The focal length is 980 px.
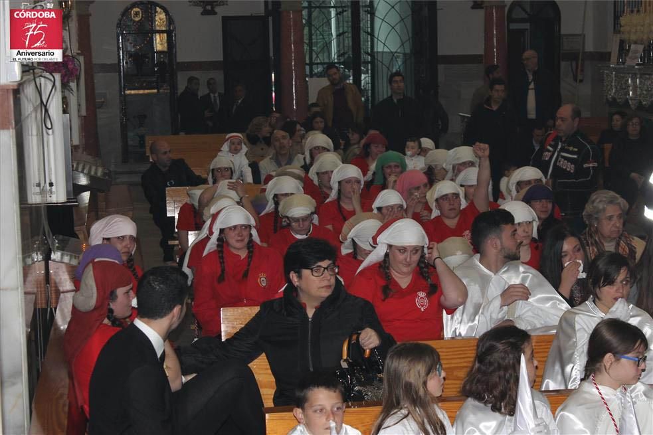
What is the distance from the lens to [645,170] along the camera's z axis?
1230 centimetres

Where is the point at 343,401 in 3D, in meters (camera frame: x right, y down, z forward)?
(0.07, 0.80, 4.27)

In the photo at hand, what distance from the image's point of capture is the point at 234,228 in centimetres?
693

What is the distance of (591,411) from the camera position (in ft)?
14.0

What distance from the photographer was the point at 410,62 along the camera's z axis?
749 inches

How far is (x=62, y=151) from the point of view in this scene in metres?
7.50

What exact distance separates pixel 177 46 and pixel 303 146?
8.03 m

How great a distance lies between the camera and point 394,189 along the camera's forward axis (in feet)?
28.5

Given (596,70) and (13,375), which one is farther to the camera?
(596,70)

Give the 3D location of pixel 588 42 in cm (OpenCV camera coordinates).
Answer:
(528, -354, 1984)

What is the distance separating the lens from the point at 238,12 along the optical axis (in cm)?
1948

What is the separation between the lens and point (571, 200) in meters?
9.38

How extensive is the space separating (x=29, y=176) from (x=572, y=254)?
3.48 metres

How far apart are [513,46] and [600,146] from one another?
634cm

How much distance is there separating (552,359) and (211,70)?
15.1m

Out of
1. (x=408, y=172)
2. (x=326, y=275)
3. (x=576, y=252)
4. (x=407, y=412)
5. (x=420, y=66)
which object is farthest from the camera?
(x=420, y=66)

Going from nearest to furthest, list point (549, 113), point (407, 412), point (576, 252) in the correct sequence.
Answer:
point (407, 412), point (576, 252), point (549, 113)

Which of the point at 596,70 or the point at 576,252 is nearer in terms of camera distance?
the point at 576,252

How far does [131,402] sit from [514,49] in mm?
16951

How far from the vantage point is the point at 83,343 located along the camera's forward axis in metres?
5.06

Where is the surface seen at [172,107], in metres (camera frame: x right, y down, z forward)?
(-3.10, -2.21, 19.81)

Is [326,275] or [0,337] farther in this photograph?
[326,275]

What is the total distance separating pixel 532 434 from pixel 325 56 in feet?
52.4
